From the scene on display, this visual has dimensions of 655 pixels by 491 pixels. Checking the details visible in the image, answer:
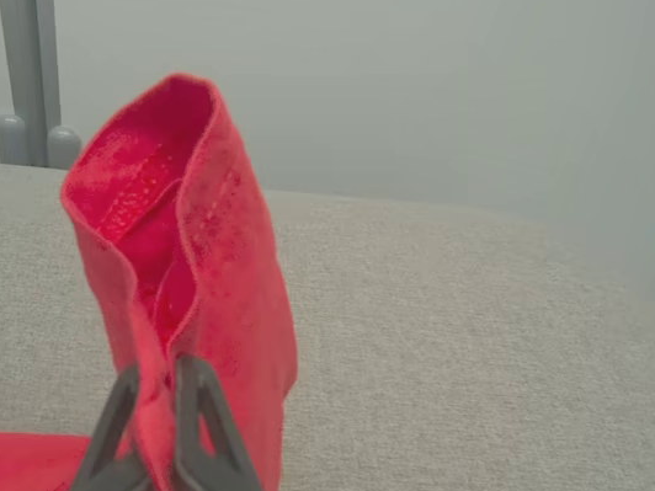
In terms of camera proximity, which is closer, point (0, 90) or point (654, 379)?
point (654, 379)

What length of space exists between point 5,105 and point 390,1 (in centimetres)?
41.9

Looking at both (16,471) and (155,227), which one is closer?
(155,227)

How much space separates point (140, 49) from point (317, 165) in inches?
9.29

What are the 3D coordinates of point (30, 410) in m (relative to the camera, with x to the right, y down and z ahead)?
(-0.128, 0.072, 0.241)

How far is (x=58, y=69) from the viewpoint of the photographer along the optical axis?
0.63 m

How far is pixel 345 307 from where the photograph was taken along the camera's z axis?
357 mm

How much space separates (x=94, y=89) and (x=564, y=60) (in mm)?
470

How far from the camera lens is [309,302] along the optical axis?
13.87 inches

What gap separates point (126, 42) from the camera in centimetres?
61.9

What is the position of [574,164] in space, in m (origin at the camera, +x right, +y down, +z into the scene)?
(0.257, -0.084, 0.770)

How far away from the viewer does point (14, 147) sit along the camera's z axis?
0.68 meters

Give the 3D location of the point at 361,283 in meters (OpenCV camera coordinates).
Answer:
(0.018, 0.023, 0.379)

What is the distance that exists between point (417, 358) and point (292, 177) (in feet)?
1.43

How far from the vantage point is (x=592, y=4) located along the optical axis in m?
0.66

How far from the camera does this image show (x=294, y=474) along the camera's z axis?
26.2 centimetres

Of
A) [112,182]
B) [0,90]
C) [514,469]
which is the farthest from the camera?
[0,90]

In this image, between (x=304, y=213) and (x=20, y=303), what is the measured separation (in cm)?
20.9

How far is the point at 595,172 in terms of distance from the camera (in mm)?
781

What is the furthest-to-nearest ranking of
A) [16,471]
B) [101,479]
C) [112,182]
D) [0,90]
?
[0,90]
[16,471]
[112,182]
[101,479]

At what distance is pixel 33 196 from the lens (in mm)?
373

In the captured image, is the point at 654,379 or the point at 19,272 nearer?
the point at 19,272

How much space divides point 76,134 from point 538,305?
1.678 ft
